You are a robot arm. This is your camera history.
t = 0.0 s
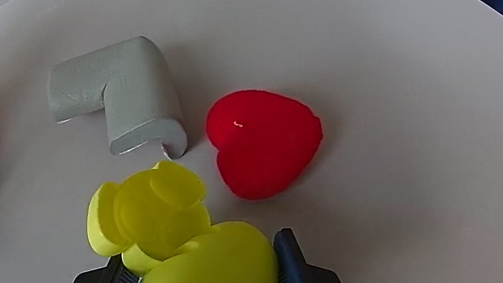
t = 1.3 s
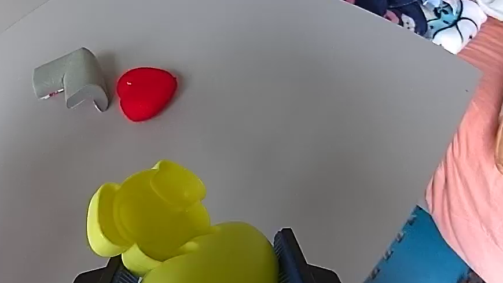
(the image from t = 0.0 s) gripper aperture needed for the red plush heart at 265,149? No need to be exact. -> 4 centimeters
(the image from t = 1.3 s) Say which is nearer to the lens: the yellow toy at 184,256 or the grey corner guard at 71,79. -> The yellow toy
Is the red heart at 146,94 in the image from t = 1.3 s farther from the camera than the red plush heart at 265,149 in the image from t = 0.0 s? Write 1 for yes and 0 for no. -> 1
